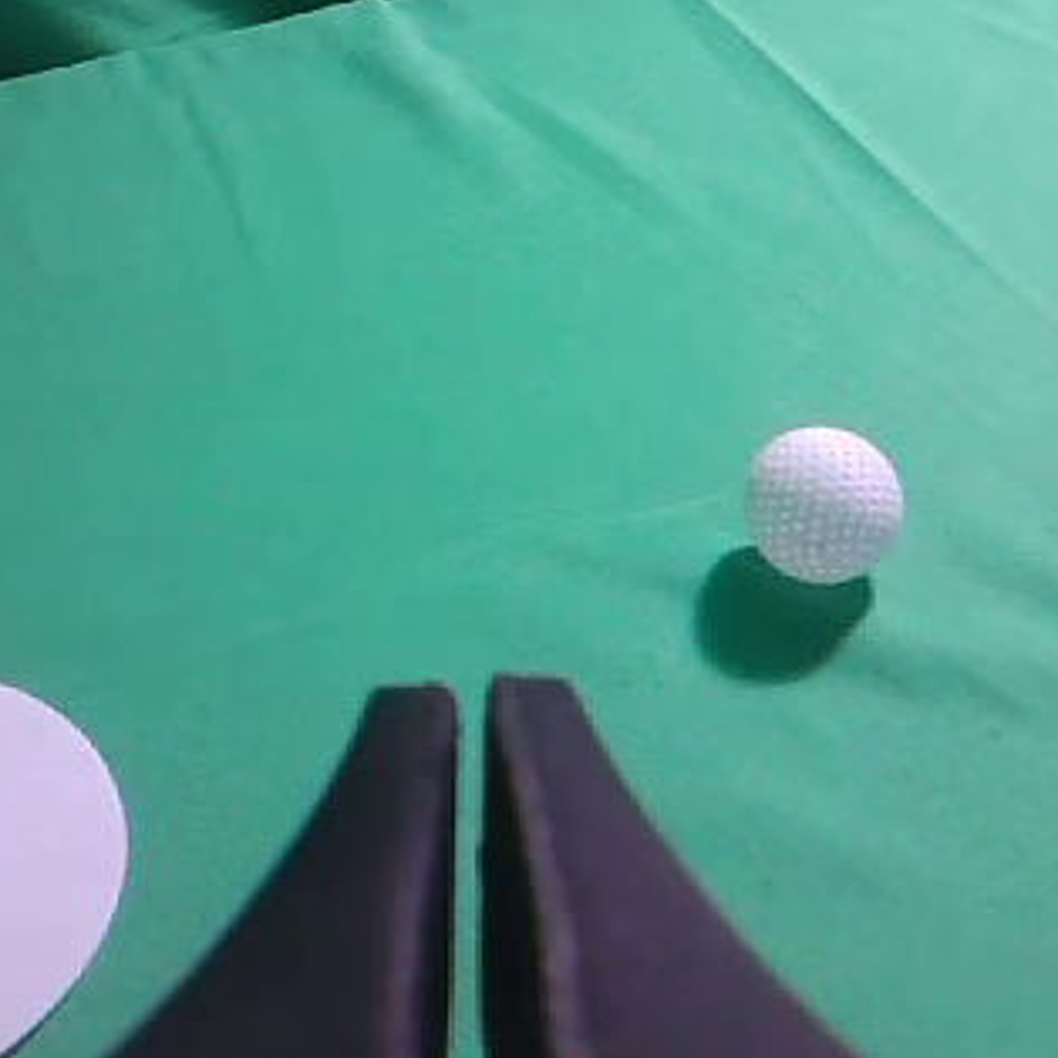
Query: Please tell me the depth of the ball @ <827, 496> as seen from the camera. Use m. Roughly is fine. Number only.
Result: 0.41
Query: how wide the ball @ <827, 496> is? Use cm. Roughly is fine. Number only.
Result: 4
